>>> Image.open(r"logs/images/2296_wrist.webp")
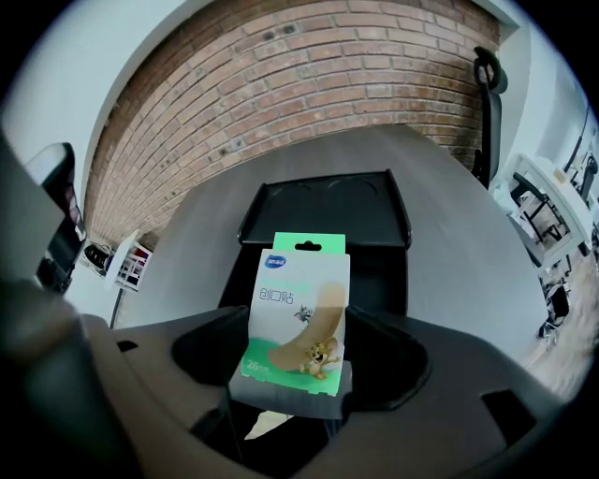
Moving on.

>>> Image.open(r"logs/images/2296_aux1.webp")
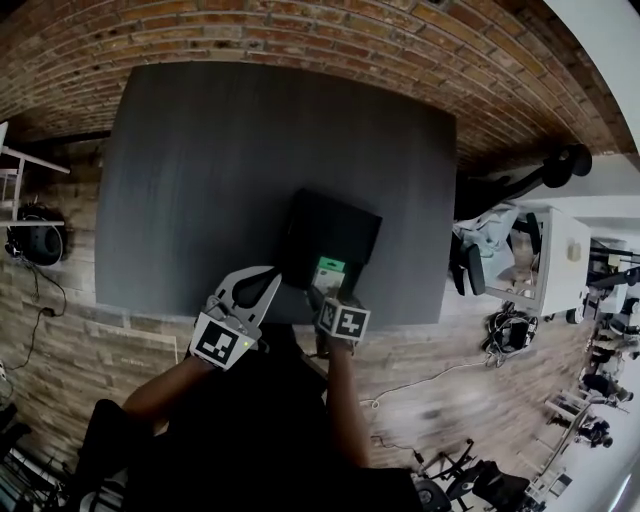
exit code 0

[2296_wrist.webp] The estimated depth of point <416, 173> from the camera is 27.6 centimeters.
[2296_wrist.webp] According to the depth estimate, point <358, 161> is 36.3 centimeters from the camera.
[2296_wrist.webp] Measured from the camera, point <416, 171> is 28.0 centimeters away.
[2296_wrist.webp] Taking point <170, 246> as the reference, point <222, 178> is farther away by 17.7 centimeters.
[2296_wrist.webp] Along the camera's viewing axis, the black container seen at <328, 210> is 20.0 centimeters out.
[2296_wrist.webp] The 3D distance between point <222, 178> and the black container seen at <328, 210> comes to 62.2 centimeters.
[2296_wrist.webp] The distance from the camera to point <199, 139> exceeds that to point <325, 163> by 10.2 centimeters.
